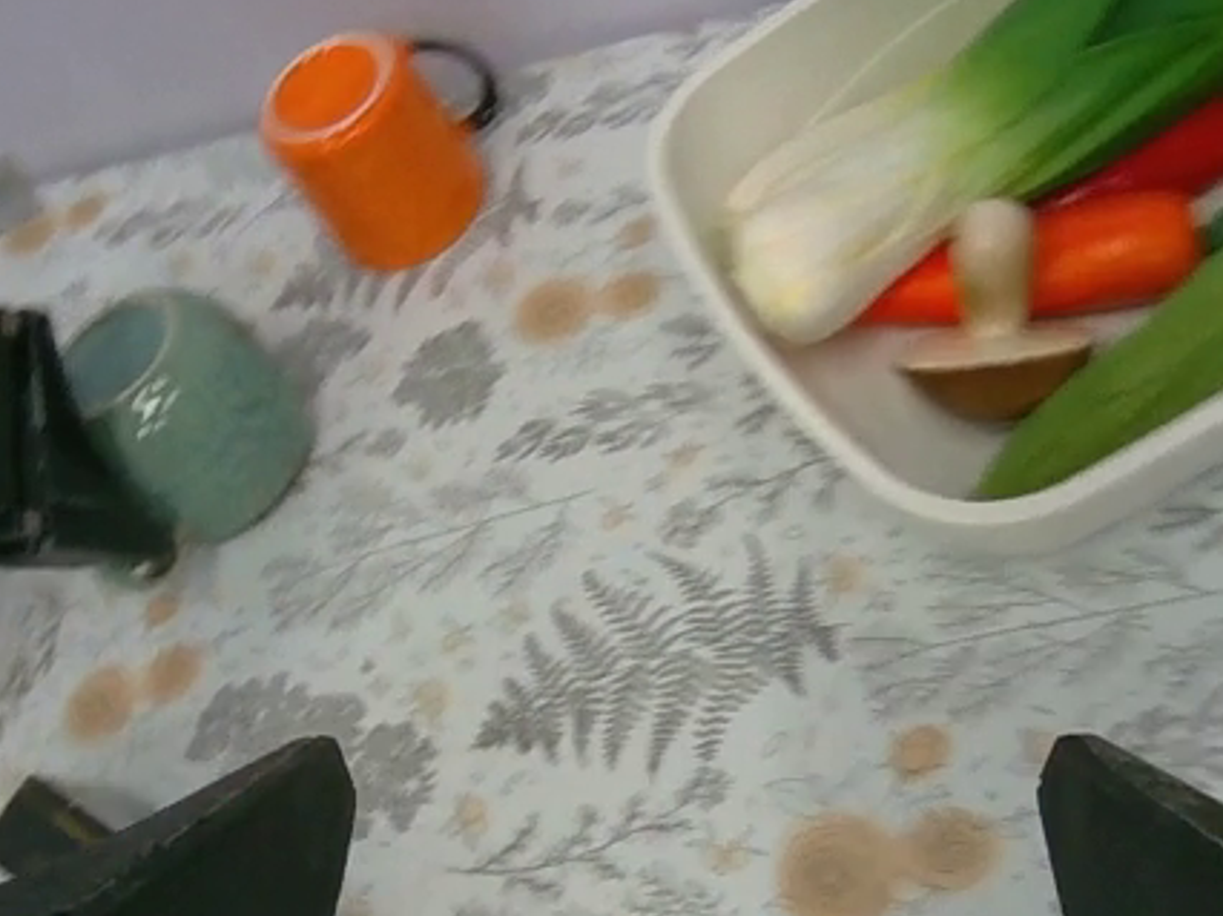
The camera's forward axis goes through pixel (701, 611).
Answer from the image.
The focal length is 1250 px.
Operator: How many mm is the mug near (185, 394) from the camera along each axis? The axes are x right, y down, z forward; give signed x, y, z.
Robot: [-224, -94, 538]
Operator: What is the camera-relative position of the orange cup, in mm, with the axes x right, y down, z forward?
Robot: [-160, -225, 585]
